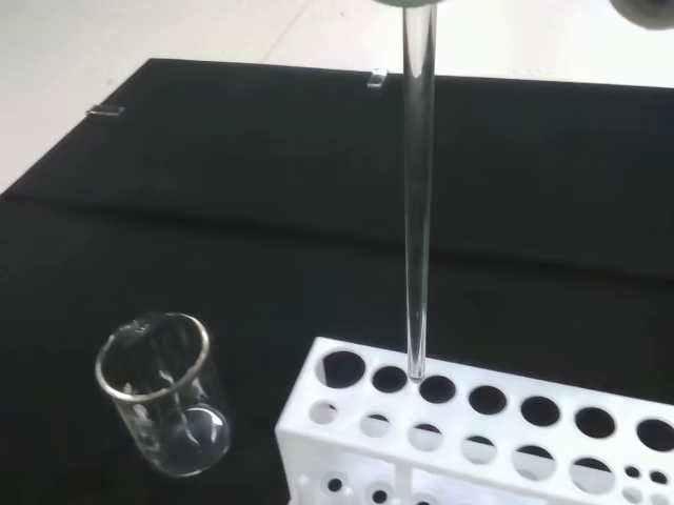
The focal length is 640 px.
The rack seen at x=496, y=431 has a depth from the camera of 35.3 cm.
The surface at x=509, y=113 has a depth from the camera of 76.4 cm.
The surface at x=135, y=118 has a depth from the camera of 82.7 cm.
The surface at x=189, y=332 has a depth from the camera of 42.2 cm.
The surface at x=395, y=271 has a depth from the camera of 57.7 cm.
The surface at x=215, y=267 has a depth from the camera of 60.2 cm.
